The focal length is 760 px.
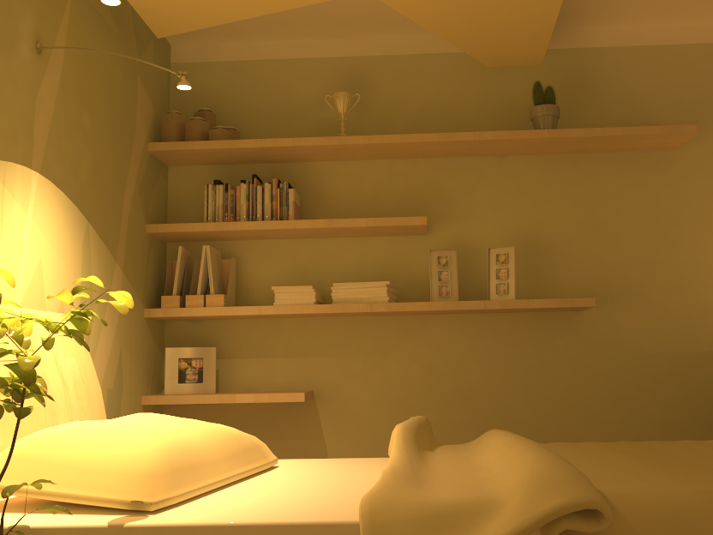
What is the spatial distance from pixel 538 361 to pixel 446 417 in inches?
20.8

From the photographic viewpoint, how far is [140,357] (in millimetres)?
3537

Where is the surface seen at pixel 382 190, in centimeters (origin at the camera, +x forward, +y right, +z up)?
(387, 13, 39)

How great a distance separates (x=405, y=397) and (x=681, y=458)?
179 cm

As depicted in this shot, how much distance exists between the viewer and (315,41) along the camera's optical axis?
13.1 ft

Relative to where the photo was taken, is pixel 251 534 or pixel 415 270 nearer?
pixel 251 534

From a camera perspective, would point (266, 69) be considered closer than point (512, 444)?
No

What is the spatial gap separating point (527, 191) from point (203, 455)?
2.37 meters

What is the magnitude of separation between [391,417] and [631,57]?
2.21 m

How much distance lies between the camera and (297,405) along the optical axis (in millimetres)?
3776

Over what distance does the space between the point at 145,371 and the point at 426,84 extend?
1996 mm

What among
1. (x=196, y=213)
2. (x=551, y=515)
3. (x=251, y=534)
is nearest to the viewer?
(x=551, y=515)

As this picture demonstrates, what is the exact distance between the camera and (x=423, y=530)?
1.49m

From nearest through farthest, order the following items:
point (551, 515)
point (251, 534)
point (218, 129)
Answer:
point (551, 515), point (251, 534), point (218, 129)

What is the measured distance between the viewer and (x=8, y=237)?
95.1 inches

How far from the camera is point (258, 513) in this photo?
5.45 ft

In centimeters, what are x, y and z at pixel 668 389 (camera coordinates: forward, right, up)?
(364, 151, -59)

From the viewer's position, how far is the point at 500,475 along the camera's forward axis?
175 centimetres

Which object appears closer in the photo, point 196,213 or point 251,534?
point 251,534

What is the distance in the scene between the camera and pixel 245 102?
399 centimetres

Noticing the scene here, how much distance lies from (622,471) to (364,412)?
1.99 m

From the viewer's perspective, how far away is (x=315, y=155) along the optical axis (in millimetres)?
3804

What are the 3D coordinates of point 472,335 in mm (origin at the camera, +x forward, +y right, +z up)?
(3748, 575, -337)
